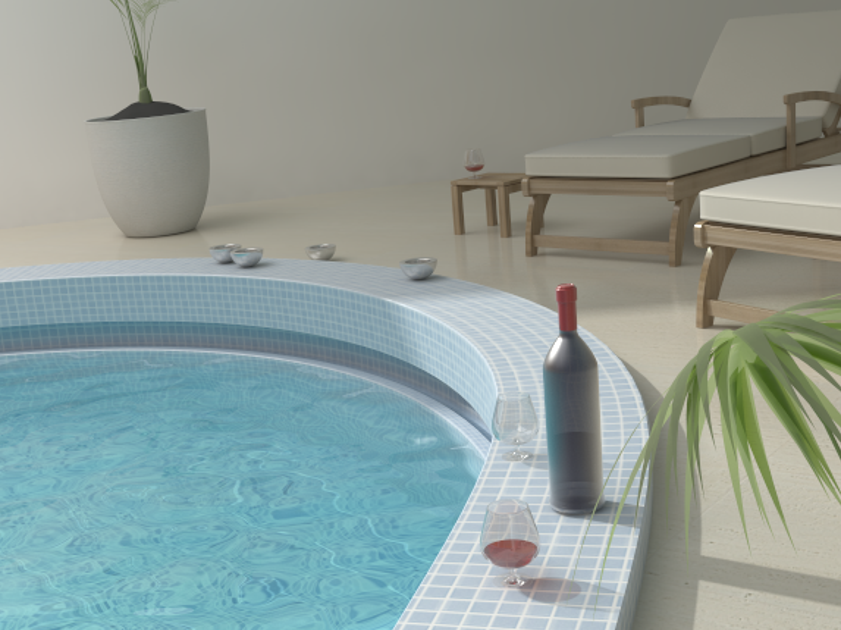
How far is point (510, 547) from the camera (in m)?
2.14
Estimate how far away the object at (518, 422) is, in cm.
280.7
